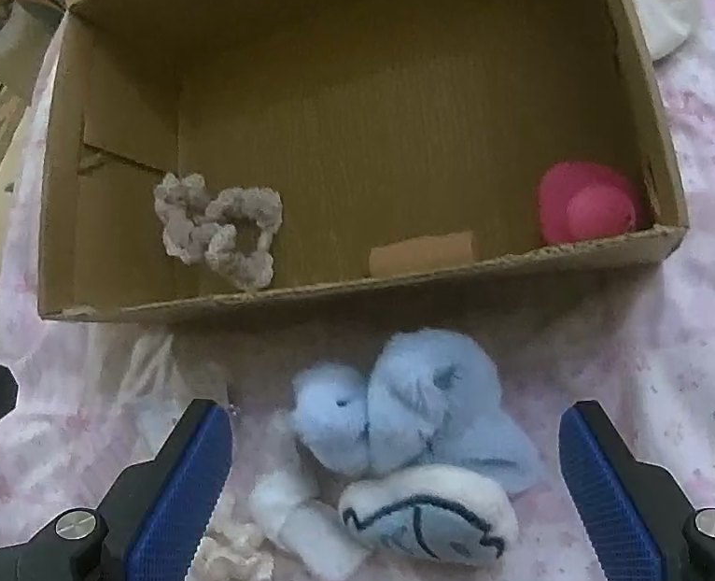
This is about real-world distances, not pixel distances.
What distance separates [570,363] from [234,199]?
19.9cm

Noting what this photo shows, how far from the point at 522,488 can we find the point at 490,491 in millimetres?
25

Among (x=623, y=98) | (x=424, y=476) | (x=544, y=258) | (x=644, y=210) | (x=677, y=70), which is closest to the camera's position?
(x=544, y=258)

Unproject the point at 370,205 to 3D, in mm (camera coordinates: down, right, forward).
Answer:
(-43, 6, 289)

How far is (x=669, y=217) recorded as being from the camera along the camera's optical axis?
5.90 inches

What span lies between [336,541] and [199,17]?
29.1cm

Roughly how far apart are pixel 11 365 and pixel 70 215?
218 millimetres

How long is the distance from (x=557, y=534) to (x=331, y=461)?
0.284 feet

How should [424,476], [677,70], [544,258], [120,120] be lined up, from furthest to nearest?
[120,120]
[677,70]
[424,476]
[544,258]

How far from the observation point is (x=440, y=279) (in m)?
0.178

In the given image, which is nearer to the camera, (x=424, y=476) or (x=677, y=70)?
(x=424, y=476)

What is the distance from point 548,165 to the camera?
25.0 centimetres

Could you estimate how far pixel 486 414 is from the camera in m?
0.189

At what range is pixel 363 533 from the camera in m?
0.192

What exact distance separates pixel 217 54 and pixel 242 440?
0.803ft

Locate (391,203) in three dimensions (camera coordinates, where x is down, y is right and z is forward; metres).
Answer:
(-0.043, 0.017, 0.284)

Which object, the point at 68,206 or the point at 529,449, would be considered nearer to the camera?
the point at 529,449

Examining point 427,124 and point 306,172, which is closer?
point 427,124

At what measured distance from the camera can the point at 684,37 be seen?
256 mm

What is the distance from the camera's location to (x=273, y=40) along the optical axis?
0.335 m

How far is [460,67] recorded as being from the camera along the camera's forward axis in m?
0.276

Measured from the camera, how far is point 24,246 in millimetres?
438

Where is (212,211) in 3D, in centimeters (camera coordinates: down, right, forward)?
(-4.3, -8.1, 31.2)
